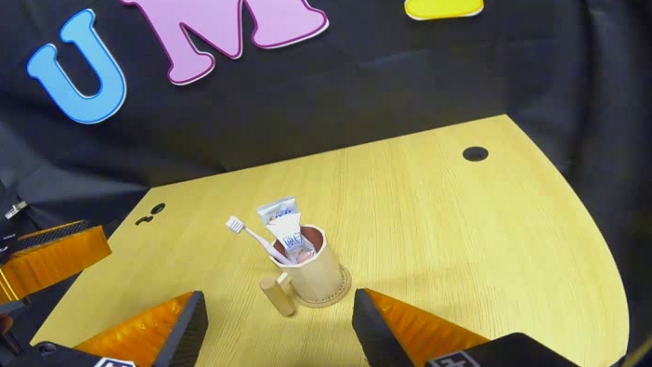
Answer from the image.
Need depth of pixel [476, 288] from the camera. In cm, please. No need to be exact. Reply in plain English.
Pixel [476, 288] is at a depth of 33 centimetres.

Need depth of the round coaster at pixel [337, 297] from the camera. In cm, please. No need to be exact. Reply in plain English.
The round coaster at pixel [337, 297] is at a depth of 39 centimetres.

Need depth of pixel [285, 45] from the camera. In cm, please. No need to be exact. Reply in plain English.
Pixel [285, 45] is at a depth of 52 centimetres.

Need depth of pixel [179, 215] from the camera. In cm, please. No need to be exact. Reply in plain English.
Pixel [179, 215] is at a depth of 71 centimetres.

